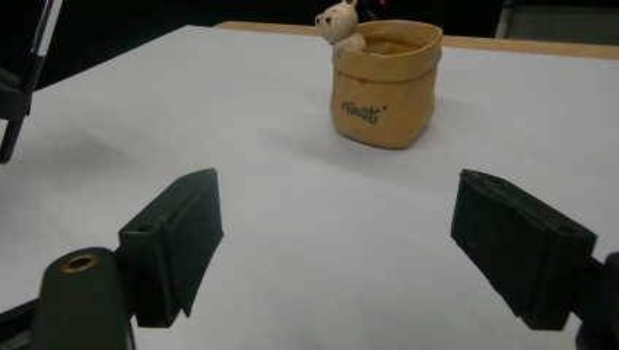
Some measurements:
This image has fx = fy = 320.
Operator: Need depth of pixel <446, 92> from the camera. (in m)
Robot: 0.305 m
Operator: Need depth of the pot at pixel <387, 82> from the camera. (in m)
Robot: 0.214 m
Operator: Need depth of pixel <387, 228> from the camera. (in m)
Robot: 0.194 m
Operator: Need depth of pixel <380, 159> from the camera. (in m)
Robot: 0.244 m
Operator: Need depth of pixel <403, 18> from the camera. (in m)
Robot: 1.713 m
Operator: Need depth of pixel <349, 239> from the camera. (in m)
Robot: 0.192 m
